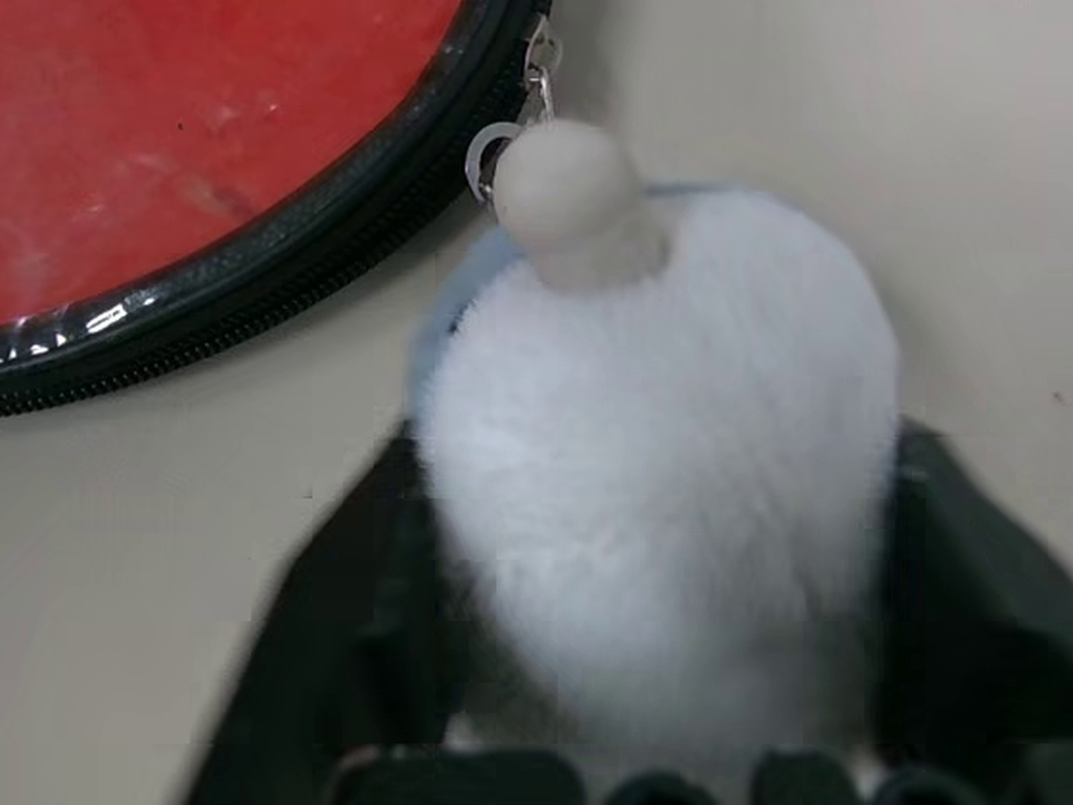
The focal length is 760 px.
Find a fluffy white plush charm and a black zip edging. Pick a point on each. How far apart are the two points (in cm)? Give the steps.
Fluffy white plush charm: pixel (658, 372), depth ≈ 6.7 cm
Black zip edging: pixel (261, 301), depth ≈ 12.4 cm
Difference across the image ≈ 5.8 cm
Depth difference = 12.4 - 6.7 = 5.7 cm
Total distance = √(difference across the image² + depth difference²) = √(5.8² + 5.7²) = 8.1 cm
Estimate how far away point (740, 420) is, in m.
0.067
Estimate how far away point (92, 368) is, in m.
0.123
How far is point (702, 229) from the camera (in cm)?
7.3
